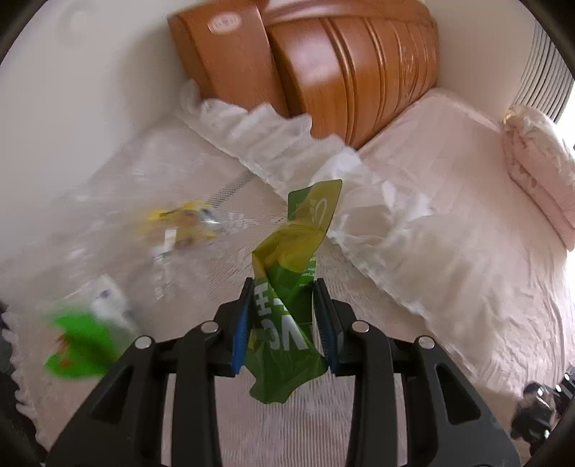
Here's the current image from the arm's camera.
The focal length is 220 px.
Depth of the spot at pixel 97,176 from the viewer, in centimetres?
29.1 cm from the camera.
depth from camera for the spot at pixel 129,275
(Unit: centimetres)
Roughly 18.5 cm from the viewpoint.
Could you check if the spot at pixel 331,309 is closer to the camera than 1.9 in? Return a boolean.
False
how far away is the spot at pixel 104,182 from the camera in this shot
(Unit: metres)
Roughly 0.275 m.
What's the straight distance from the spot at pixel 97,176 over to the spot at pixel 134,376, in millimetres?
I'd say 413 mm.
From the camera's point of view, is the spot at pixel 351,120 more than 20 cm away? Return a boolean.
True
